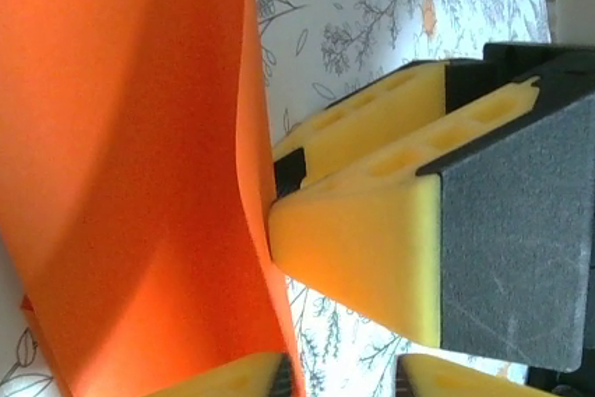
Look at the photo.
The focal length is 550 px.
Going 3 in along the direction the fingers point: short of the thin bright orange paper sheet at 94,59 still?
No
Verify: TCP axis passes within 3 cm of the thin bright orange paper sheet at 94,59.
No
